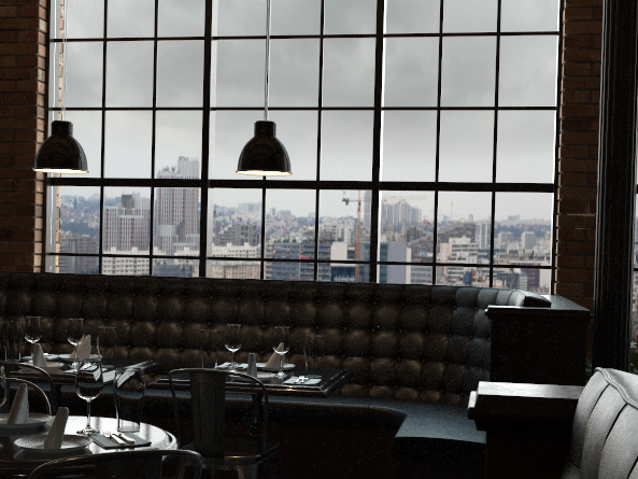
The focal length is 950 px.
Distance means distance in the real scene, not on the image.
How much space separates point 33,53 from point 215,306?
7.71ft

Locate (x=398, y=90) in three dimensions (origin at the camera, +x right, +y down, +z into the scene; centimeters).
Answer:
(55, -103, 668)

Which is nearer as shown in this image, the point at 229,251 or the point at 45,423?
the point at 45,423

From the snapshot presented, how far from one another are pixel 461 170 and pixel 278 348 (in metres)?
2.38

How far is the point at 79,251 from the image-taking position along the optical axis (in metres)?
7.08

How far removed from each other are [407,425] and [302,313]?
4.86ft

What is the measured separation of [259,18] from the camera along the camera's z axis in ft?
22.5

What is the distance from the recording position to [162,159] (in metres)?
6.97

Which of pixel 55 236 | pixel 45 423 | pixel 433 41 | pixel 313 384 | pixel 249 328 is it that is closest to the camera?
pixel 45 423

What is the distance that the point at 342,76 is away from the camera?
6751mm

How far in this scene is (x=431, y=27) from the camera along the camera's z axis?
262 inches

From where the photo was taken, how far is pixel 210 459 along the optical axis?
4.23 metres

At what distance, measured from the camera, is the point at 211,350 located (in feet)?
16.2

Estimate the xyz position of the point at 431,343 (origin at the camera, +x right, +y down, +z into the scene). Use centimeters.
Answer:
(70, 65, 588)

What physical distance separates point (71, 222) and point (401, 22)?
2.80 m

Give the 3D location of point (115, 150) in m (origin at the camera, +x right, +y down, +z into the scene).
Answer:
(-1.49, -0.65, 7.04)

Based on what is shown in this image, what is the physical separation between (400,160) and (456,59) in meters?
0.79

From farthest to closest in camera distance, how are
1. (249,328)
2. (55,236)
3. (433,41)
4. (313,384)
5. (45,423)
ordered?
(55,236) > (433,41) > (249,328) > (313,384) > (45,423)

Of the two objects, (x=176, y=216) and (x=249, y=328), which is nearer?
(x=249, y=328)

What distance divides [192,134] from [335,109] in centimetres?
106

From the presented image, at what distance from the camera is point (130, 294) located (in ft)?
21.0

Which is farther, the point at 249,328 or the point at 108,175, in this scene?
the point at 108,175

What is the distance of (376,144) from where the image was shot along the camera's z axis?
21.7 ft
